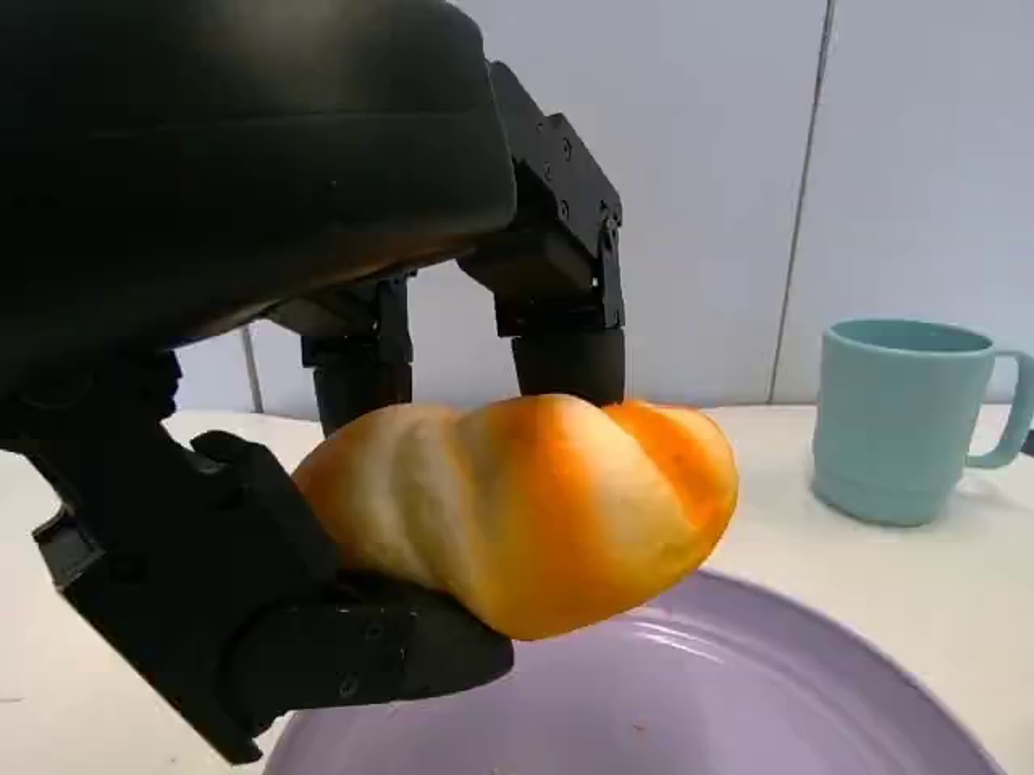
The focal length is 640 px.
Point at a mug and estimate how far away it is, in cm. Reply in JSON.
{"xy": [902, 386], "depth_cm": 31.7}
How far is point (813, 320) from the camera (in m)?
0.490
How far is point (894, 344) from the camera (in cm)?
36.9
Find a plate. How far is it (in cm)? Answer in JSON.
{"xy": [719, 678], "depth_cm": 23.0}
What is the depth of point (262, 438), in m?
0.444
